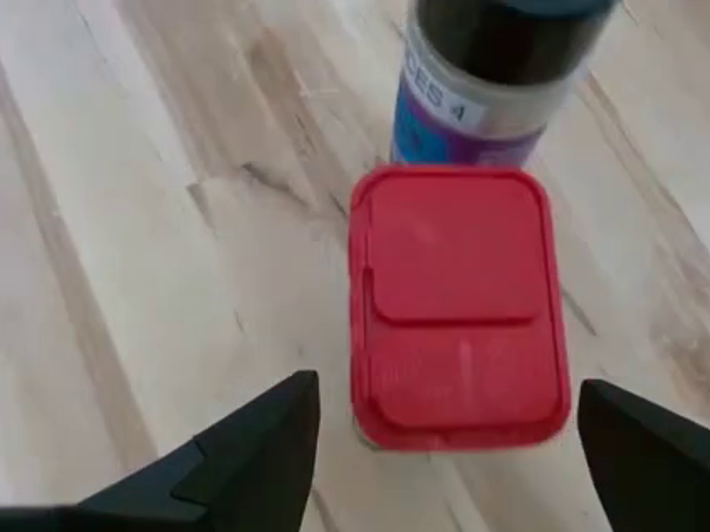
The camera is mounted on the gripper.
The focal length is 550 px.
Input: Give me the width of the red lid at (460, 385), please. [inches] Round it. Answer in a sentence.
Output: The estimated width of the red lid at (460, 385) is 2 in.
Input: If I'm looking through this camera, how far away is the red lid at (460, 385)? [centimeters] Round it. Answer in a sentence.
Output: The z-distance from the camera to the red lid at (460, 385) is 12 cm.
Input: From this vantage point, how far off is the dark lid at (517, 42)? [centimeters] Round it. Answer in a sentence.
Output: The camera is separated from the dark lid at (517, 42) by 11 cm.
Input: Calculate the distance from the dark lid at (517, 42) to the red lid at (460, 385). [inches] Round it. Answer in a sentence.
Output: Measured in 3D, the distance from the dark lid at (517, 42) to the red lid at (460, 385) is 3 in.
